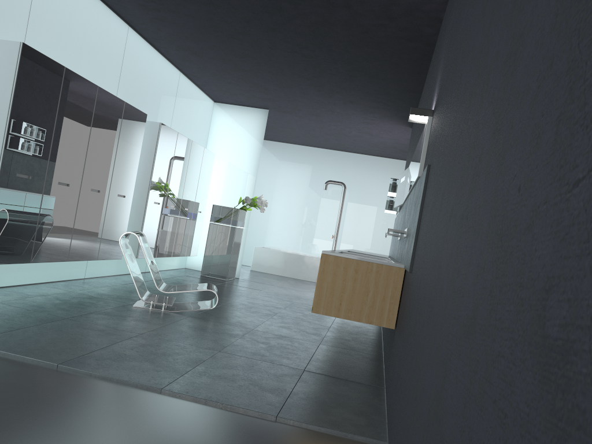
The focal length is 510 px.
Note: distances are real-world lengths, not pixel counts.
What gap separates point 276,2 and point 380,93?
3255 mm

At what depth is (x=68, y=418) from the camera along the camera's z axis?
2803 mm

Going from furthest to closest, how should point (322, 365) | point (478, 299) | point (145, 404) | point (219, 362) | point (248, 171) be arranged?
point (248, 171) → point (322, 365) → point (219, 362) → point (145, 404) → point (478, 299)

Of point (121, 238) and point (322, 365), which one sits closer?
point (322, 365)

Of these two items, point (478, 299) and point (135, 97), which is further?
point (135, 97)

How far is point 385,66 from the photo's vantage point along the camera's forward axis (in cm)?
737

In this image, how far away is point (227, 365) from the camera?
430 cm

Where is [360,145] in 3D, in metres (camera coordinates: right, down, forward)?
(1.71, -2.32, 13.62)

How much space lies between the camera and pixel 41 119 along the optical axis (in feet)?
17.9

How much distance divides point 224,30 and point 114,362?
196 inches

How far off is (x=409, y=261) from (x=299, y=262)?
9848 millimetres

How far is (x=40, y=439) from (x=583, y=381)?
8.56 feet

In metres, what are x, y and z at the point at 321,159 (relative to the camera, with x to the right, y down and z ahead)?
(0.73, -2.15, 14.92)

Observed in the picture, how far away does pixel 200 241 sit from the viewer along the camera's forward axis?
11421 mm

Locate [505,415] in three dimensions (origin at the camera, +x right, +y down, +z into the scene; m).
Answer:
(0.37, 0.32, 0.91)

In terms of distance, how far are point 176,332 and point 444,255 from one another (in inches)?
145

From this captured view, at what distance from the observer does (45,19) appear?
5818 millimetres

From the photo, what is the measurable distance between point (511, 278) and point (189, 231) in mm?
9585

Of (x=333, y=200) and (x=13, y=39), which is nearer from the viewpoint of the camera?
(x=13, y=39)

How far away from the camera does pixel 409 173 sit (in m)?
6.73

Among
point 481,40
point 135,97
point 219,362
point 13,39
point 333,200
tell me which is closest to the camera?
point 481,40

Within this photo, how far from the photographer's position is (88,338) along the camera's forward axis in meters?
4.38

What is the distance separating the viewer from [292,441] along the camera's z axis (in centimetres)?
302
